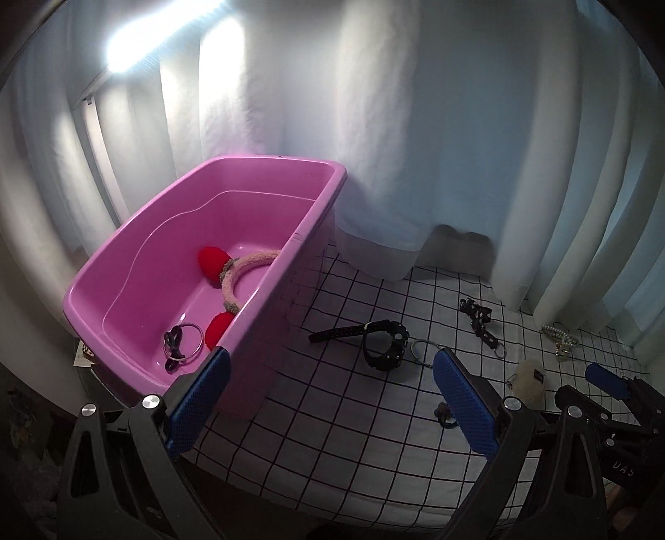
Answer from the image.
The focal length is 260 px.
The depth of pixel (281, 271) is 19.4cm.
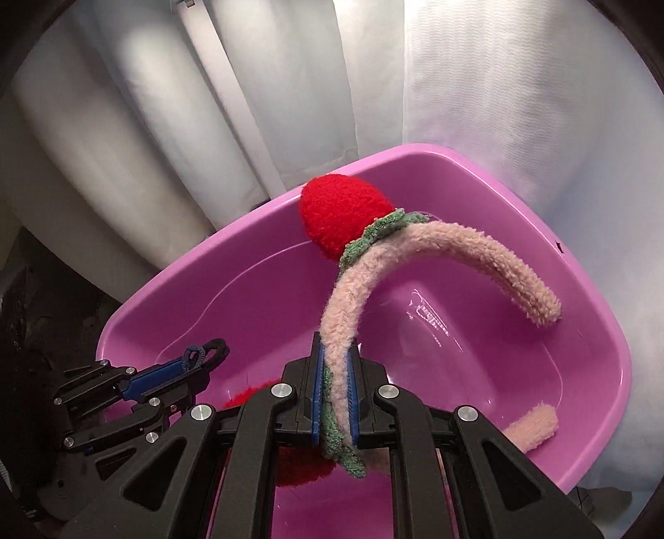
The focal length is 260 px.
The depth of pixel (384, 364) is 27.8cm.
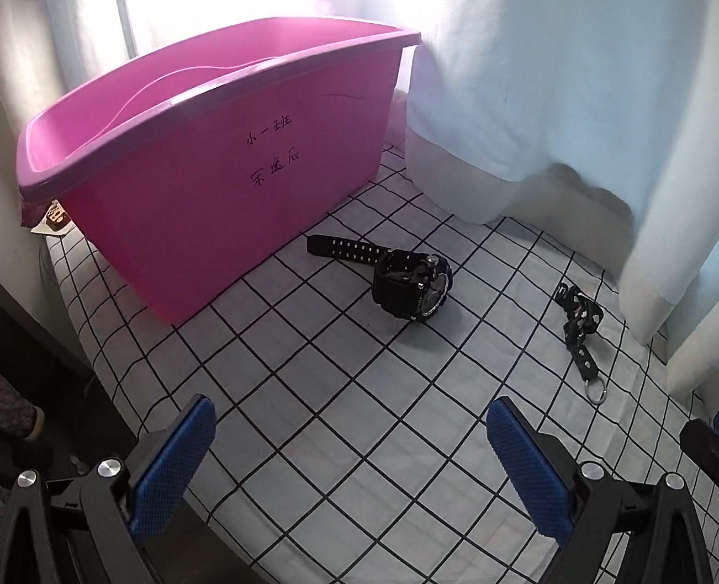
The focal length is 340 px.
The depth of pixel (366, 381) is 25.2cm.
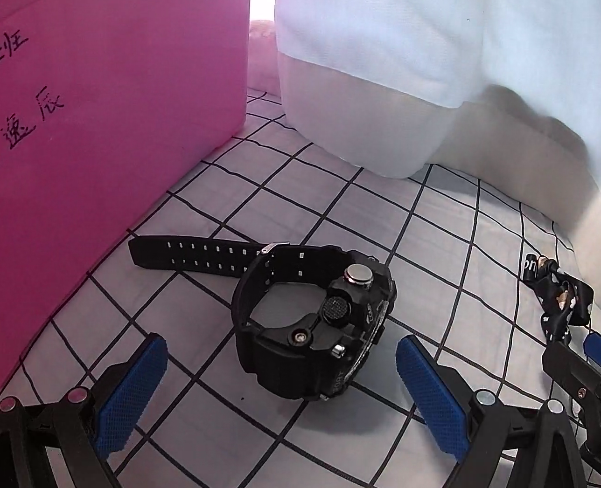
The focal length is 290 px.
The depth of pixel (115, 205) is 13.6cm.
